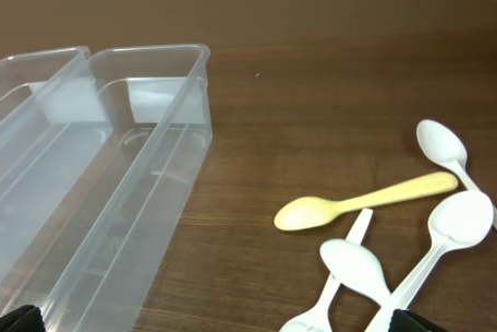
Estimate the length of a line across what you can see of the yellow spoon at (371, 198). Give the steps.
Real size ≈ 15.7 cm
Edges: (274, 218), (457, 182)
Size in the image = sqrt((457 - 274)^2 + (218 - 182)^2) = 187 px
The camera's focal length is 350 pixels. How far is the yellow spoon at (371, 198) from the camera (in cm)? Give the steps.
Depth = focal length * real size / size in the image = 350 * 15.7 / 187 = 29.4 cm
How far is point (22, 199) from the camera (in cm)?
37.0
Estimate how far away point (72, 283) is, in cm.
18.3
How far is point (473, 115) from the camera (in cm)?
36.7
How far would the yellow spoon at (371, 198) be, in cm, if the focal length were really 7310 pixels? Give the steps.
Depth = focal length * real size / size in the image = 7310 * 15.7 / 187 = 613.7 cm
